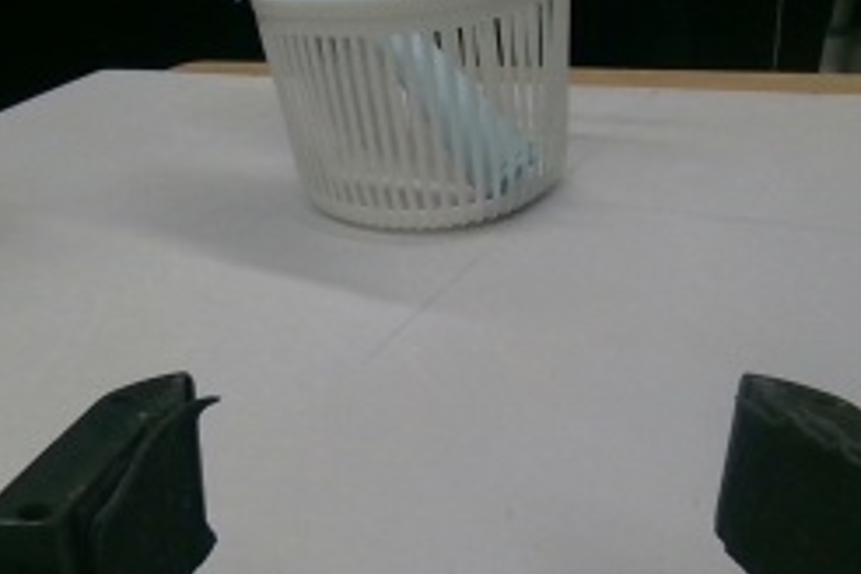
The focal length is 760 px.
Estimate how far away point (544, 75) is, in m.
0.296
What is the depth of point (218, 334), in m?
0.282
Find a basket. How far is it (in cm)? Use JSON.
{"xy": [418, 99], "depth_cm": 29.0}
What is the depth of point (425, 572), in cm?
18.1
